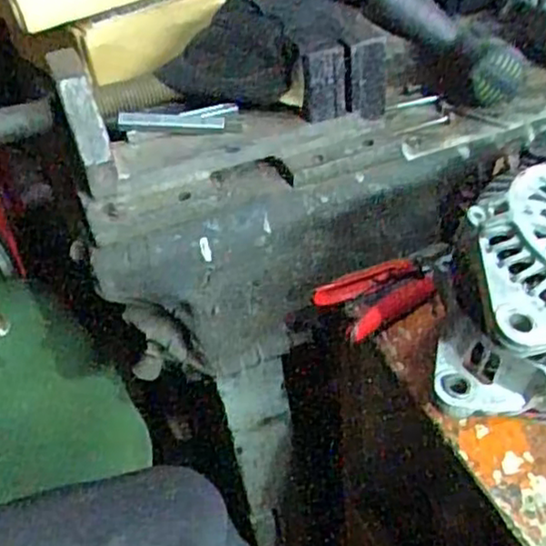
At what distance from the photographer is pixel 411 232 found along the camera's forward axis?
0.570 meters

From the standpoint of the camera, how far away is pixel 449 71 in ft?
2.055

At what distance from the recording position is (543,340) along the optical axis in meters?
0.363

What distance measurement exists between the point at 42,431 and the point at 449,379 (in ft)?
1.580

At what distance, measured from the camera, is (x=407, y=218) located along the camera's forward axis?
568 mm

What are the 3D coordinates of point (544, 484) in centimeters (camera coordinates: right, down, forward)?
(16.5, 12.9, 42.7)

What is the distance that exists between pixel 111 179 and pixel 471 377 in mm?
290

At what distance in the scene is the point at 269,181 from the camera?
0.556 metres

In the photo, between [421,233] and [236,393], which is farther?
[236,393]

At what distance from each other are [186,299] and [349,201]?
0.150 m

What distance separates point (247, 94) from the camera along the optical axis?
56.1 cm

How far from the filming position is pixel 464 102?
1.990 ft

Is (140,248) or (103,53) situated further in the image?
(103,53)

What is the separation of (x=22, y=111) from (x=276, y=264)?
0.224 m

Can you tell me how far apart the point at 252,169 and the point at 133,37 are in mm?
196

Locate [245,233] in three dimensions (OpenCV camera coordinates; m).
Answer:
(-0.021, -0.031, 0.541)

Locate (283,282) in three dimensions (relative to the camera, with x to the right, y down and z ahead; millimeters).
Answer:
(9, 7, 569)

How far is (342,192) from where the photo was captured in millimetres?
560

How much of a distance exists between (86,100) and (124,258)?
4.66 inches

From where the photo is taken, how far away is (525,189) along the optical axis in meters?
0.415
